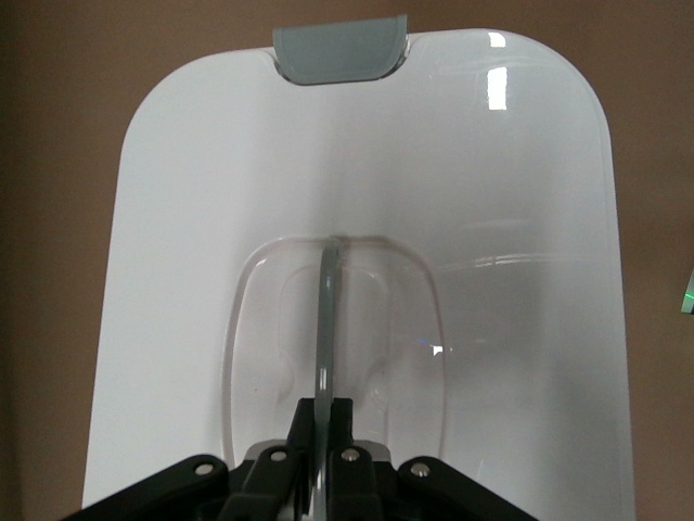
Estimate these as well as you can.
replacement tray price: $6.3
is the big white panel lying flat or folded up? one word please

flat

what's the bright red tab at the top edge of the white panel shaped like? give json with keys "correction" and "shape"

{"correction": "the tab is grey, not red", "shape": "roughly rectangular with rounded lower corners"}

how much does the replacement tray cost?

the replacement tray costs $6.3.

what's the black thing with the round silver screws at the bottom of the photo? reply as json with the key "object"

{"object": "robot gripper"}

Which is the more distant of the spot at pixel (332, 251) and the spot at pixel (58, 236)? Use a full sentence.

Comparing the spot at pixel (58, 236) and the spot at pixel (332, 251), the more distant object is the spot at pixel (58, 236).

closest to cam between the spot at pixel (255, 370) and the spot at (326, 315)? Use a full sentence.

Weighing the spot at pixel (255, 370) against the spot at (326, 315) for camera distance, the nearer is the spot at (326, 315).

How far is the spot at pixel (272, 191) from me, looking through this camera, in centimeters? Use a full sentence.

From the viewpoint of this photo, the spot at pixel (272, 191) is 21.7 cm away.

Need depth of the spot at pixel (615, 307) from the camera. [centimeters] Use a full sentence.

The distance from the camera to the spot at pixel (615, 307) is 17.6 cm.

